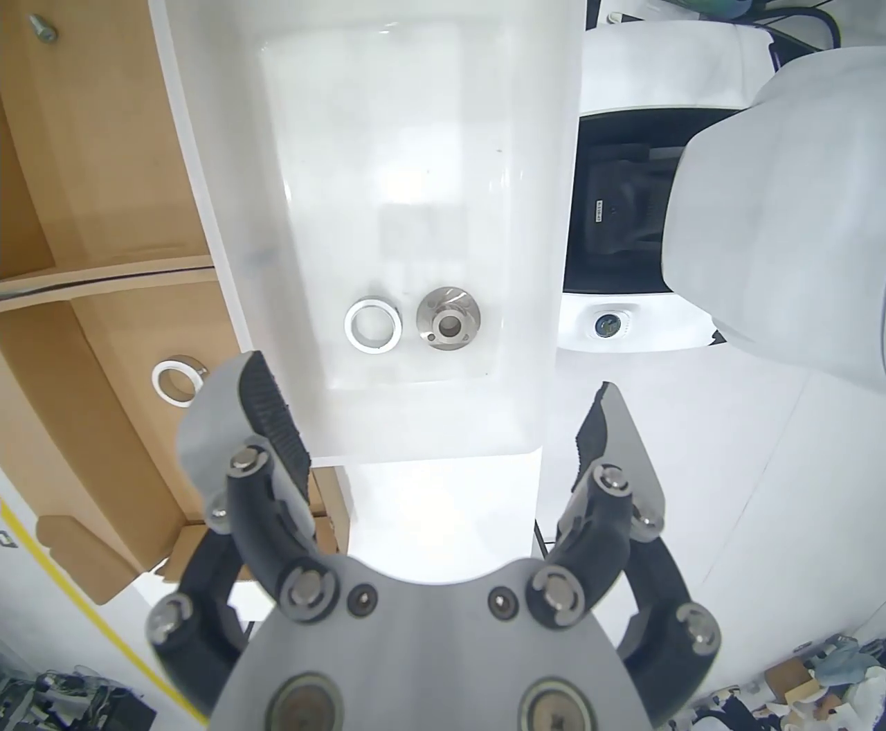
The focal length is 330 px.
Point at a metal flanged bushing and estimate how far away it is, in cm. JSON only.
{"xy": [447, 318], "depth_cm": 27.9}
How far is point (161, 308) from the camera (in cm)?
28.4
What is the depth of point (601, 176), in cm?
64.0
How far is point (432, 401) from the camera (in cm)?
33.2
